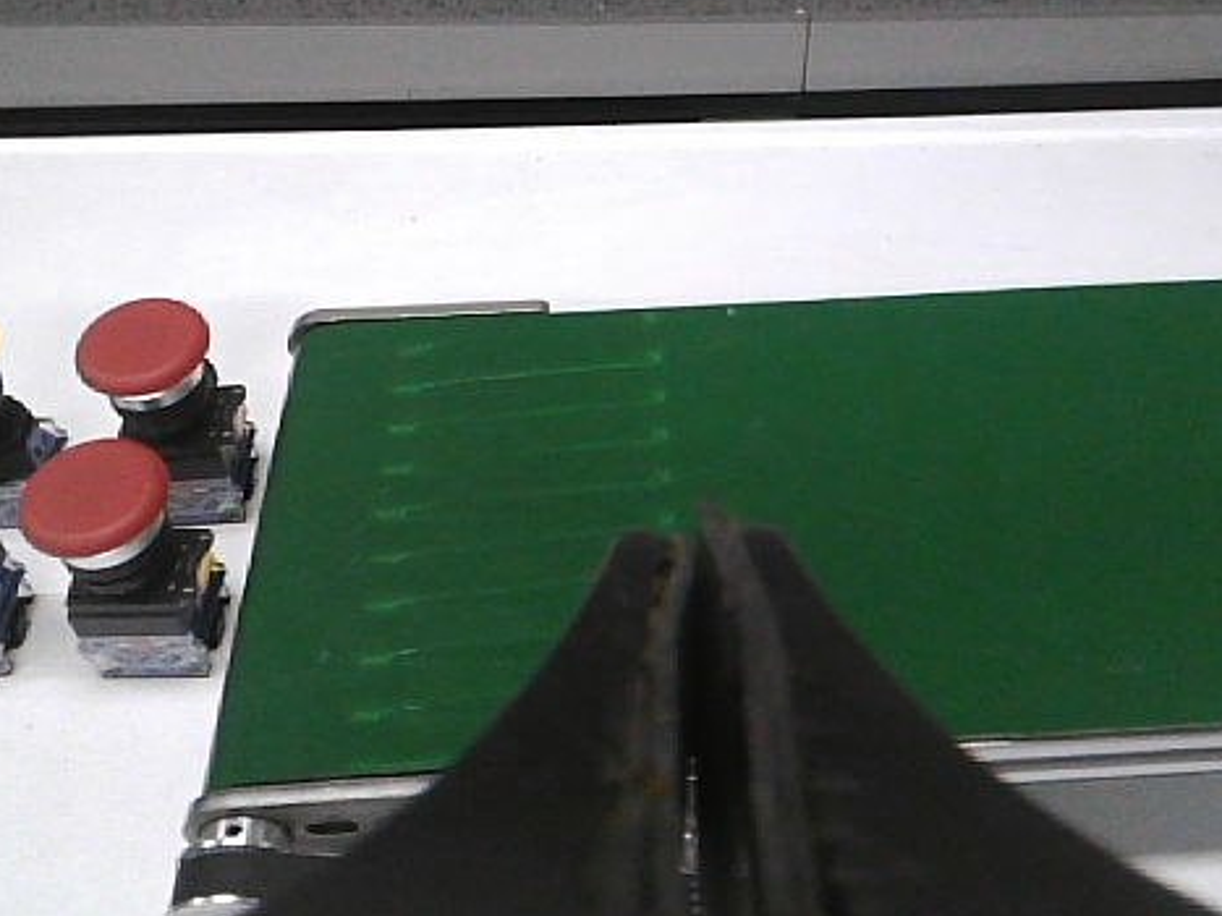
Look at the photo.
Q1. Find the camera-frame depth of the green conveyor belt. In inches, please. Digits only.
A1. 13.7

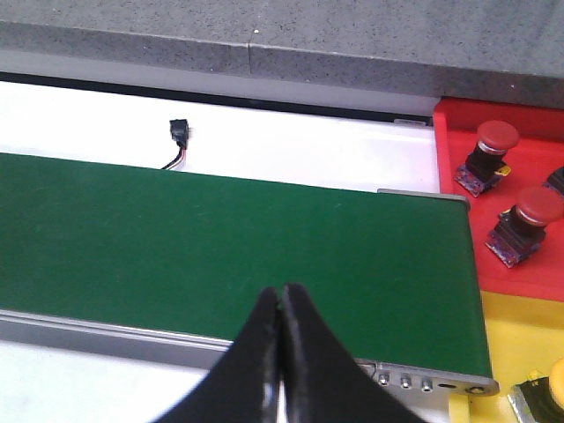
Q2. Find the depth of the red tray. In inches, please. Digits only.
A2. 15.8

